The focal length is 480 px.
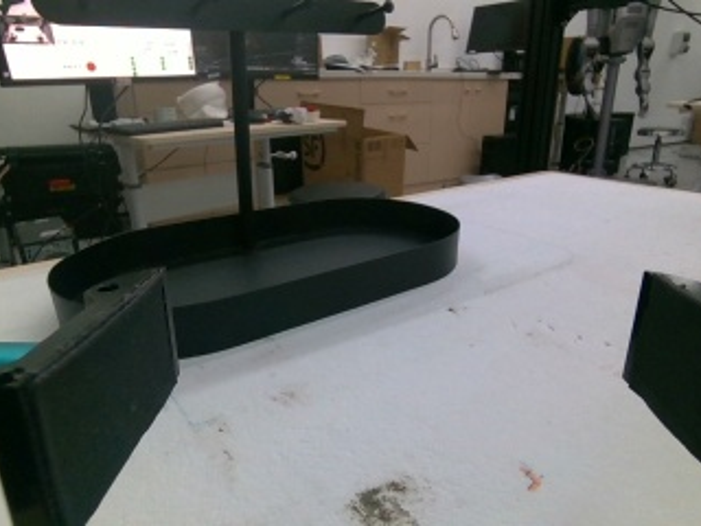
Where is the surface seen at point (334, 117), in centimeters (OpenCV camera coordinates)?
(-8.1, -72.5, 236.7)

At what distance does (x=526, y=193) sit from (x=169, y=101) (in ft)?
5.374

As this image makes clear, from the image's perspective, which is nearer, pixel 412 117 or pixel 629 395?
pixel 629 395

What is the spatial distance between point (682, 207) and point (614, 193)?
8.2cm

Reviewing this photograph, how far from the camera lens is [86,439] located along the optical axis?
65mm

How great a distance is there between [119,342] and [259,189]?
81.84 inches

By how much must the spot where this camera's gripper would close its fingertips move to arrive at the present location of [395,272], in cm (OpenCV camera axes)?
(2.0, -0.1, 20.4)

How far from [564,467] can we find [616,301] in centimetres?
17.1

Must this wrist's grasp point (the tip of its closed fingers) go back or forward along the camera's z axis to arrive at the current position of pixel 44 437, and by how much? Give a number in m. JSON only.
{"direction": "back", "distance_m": 0.056}

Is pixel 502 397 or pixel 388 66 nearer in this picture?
pixel 502 397

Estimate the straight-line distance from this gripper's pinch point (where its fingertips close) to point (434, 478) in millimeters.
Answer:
96

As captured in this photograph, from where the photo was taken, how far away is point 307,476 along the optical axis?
0.576ft

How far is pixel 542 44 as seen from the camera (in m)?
1.408

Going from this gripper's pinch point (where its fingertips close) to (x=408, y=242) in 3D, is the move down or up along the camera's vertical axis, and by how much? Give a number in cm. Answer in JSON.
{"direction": "up", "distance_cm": 2.6}

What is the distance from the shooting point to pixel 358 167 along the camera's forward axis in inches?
92.00

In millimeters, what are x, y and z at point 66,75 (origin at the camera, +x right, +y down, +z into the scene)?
(-871, -576, 1455)

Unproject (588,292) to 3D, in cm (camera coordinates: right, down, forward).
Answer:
(16.4, 2.0, 32.5)

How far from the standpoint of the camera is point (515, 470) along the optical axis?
0.177 m

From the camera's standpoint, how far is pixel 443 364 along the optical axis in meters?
0.243

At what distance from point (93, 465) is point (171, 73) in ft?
6.029

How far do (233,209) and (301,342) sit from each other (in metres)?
1.911

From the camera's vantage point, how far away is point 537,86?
145.3cm

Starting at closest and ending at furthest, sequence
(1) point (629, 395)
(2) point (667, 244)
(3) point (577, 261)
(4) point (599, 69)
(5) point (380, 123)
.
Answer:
(1) point (629, 395) → (3) point (577, 261) → (2) point (667, 244) → (5) point (380, 123) → (4) point (599, 69)

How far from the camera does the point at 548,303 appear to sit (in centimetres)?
30.9

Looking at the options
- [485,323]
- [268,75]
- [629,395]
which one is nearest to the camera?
[629,395]

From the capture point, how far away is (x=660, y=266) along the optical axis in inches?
14.59

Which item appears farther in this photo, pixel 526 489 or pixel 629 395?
pixel 629 395
